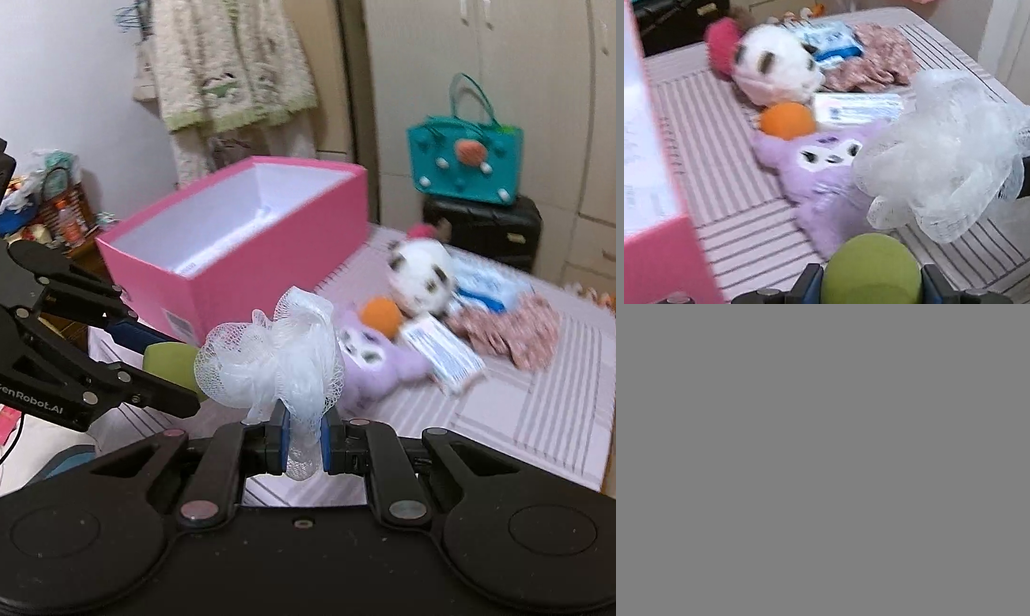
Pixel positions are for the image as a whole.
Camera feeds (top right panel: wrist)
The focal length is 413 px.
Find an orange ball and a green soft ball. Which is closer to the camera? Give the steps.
Orange ball: at (788, 120), depth ≈ 32.0 cm
Green soft ball: at (872, 294), depth ≈ 13.3 cm
Depths: 13.3 < 32.0
Closer: green soft ball
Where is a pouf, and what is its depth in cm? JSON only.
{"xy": [946, 152], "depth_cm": 17.2}
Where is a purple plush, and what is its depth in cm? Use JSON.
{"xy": [825, 174], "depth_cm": 28.1}
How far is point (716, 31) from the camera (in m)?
0.373
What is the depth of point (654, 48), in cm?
83.8
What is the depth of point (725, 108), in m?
0.372
